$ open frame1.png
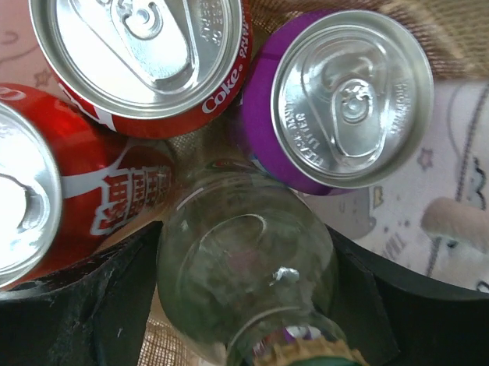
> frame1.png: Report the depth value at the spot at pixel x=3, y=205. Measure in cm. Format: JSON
{"estimate_cm": 8.1}
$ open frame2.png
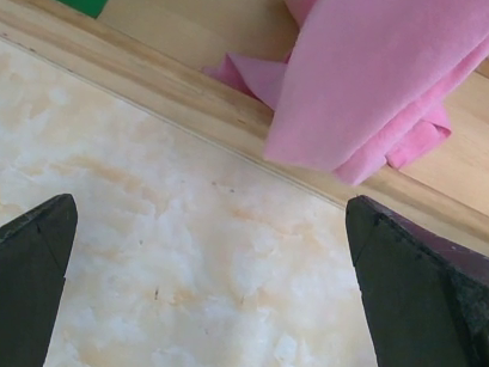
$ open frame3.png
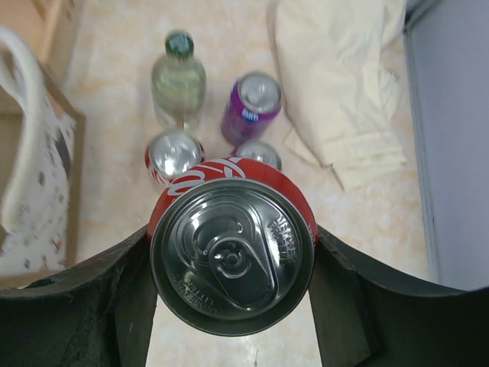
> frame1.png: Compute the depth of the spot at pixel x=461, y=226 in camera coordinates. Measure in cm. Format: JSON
{"estimate_cm": 8.3}
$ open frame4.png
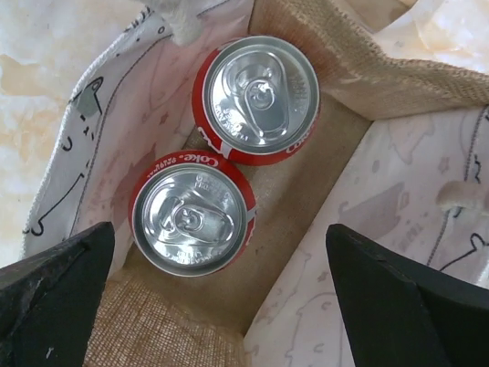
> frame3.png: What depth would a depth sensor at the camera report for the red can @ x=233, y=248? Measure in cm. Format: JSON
{"estimate_cm": 9.7}
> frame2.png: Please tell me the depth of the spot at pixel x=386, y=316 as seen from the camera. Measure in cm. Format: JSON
{"estimate_cm": 11.8}
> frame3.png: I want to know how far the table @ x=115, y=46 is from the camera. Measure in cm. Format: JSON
{"estimate_cm": 44.7}
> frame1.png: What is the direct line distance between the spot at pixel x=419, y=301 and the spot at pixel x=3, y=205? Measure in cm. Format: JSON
{"estimate_cm": 10.2}
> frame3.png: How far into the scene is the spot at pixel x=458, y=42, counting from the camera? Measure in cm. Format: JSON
{"estimate_cm": 52.6}
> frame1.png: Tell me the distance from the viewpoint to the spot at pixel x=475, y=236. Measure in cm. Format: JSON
{"estimate_cm": 8.0}
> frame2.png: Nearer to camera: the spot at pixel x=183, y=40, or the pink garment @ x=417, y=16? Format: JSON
{"estimate": "pink garment @ x=417, y=16"}
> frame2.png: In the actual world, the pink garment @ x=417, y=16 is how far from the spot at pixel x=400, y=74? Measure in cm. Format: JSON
{"estimate_cm": 2.4}
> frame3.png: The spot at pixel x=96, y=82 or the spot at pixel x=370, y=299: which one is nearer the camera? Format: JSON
{"estimate": "spot at pixel x=370, y=299"}
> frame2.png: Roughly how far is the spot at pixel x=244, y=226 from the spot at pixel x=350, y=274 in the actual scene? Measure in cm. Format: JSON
{"estimate_cm": 8.3}
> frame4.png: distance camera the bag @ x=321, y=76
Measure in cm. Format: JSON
{"estimate_cm": 17.0}
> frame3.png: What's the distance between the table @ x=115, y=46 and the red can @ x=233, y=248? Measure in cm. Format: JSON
{"estimate_cm": 46.1}
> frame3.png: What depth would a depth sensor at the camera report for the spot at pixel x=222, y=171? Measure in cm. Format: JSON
{"estimate_cm": 10.5}
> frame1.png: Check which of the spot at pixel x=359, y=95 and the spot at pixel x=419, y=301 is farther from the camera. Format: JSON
{"estimate": "spot at pixel x=359, y=95"}
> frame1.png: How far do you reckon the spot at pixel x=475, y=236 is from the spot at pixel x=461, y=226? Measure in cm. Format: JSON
{"estimate_cm": 0.4}
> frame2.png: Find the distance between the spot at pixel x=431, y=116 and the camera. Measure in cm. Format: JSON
{"estimate_cm": 41.2}
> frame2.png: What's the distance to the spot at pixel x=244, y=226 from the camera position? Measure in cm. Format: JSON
{"estimate_cm": 33.1}
